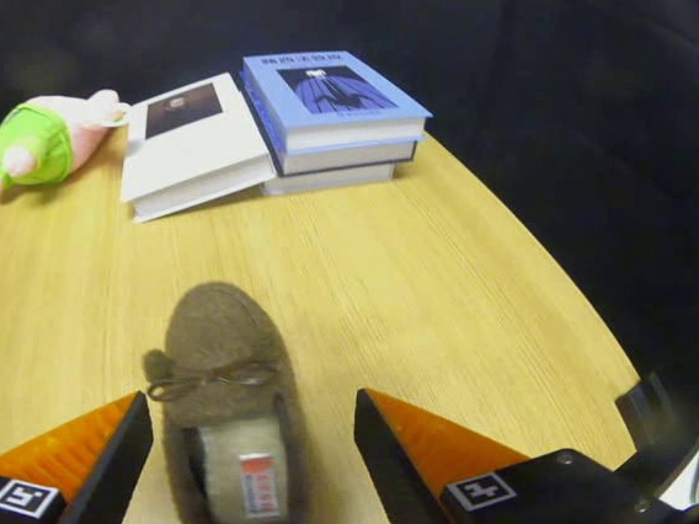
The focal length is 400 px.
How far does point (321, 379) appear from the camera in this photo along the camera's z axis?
28.6cm

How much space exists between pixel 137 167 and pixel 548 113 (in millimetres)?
793

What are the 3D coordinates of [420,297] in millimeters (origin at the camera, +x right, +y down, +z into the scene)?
(63, 35, 349)

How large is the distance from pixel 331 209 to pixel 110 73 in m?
0.532

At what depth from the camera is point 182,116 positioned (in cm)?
44.8

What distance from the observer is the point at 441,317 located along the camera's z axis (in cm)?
33.6

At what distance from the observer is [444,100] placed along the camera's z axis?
83.6 cm

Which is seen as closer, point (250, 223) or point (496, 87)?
point (250, 223)

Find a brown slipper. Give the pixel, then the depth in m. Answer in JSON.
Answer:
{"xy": [230, 421], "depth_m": 0.192}

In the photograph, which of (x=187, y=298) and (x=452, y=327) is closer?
(x=187, y=298)

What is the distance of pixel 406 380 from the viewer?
0.291 m

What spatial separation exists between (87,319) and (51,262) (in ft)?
0.322

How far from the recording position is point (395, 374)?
0.966 ft

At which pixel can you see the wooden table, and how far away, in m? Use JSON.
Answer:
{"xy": [437, 292], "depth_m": 0.354}

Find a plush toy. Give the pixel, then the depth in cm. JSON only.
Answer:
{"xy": [49, 140], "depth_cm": 33.6}

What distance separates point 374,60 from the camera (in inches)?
29.01

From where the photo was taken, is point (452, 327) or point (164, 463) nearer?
point (164, 463)

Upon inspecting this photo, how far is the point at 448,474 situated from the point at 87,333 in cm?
30.9

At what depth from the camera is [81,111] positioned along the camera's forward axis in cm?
35.2

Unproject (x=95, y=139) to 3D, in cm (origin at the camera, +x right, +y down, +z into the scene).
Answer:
(-31.8, -18.0, 41.9)

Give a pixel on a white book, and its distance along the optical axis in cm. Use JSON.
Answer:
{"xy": [195, 144], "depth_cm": 39.7}
